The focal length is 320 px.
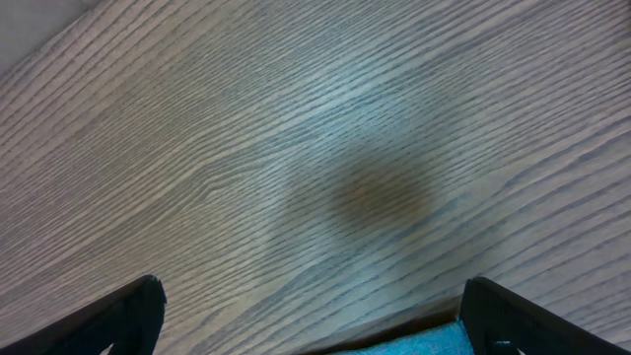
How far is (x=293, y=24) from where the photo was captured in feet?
0.727

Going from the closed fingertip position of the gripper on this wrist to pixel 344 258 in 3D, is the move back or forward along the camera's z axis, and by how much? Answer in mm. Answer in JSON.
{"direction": "forward", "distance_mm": 132}

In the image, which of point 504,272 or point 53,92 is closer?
point 504,272

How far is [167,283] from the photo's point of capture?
0.254 meters

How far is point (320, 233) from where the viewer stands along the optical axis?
22.8 cm

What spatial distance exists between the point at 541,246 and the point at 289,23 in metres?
0.223

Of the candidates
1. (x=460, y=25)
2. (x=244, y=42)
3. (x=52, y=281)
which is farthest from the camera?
(x=52, y=281)

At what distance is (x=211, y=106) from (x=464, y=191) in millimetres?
187

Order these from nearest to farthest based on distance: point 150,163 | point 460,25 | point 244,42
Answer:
point 460,25 → point 244,42 → point 150,163

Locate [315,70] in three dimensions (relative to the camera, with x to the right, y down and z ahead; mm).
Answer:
(2, -73, 221)

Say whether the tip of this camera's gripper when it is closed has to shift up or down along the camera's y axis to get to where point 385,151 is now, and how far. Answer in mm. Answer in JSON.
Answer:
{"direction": "up", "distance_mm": 52}

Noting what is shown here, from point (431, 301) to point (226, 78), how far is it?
214 millimetres

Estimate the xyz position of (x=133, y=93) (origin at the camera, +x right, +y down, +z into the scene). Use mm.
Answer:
(-139, -65, 248)

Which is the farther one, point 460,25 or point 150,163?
point 150,163

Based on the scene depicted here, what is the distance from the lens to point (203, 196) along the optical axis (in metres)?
0.243

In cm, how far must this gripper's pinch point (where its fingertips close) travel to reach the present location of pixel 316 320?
15.6

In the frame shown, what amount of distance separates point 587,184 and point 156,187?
29.7cm

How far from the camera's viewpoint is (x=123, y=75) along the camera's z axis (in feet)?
0.814

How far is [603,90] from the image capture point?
7.49 inches

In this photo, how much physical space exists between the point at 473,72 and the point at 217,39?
17.8 cm

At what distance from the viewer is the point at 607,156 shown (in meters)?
0.192

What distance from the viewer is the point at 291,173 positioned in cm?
22.9

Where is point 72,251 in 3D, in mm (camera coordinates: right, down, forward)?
(-203, 64, 268)

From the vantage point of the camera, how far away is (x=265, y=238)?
0.775ft

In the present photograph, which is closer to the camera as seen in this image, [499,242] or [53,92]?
[499,242]

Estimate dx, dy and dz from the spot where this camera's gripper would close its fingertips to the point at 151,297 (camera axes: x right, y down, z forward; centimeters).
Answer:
(-4.5, -0.1, -0.6)
